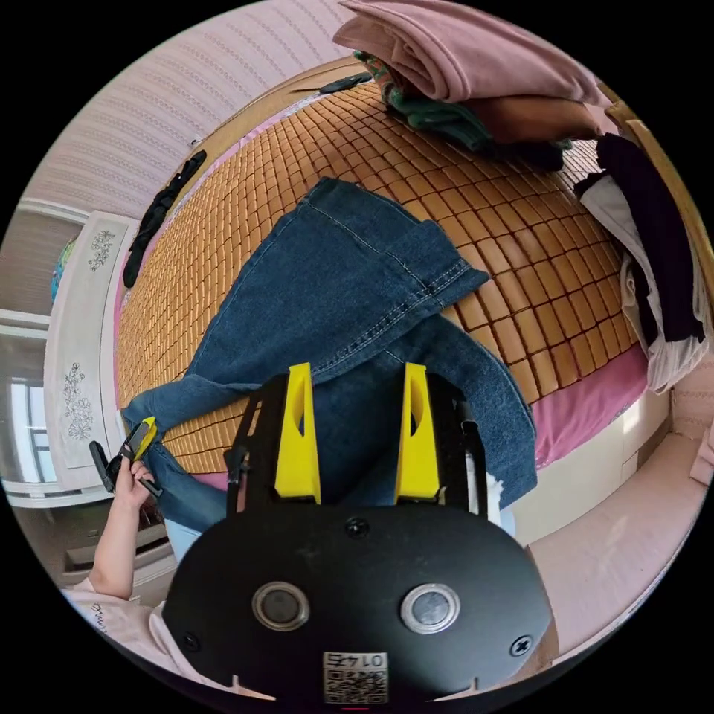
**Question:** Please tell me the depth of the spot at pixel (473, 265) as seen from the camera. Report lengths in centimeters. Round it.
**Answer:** Estimated at 16 cm.

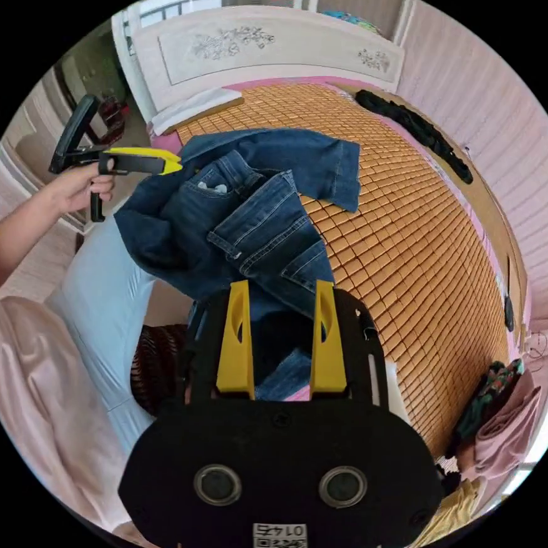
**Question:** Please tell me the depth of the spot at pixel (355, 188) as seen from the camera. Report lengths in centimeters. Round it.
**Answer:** Estimated at 36 cm.

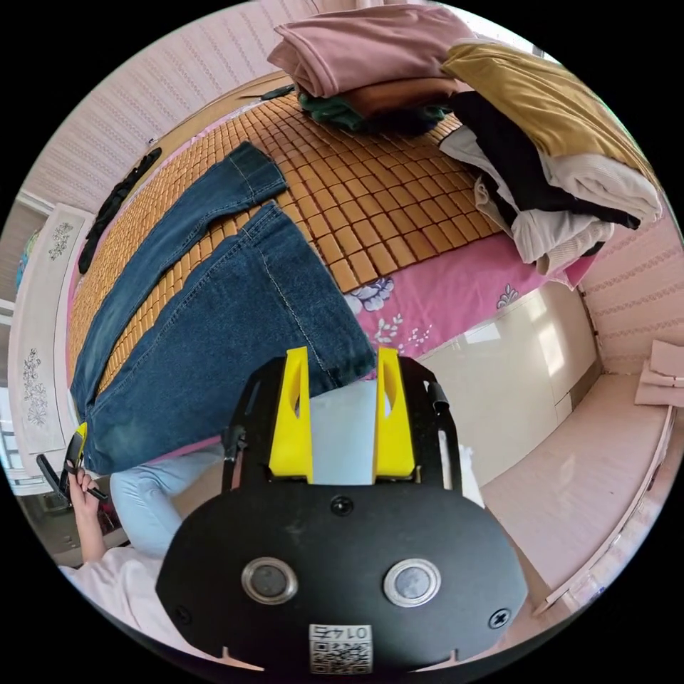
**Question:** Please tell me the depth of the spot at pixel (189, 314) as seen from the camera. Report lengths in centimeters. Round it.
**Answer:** Estimated at 23 cm.

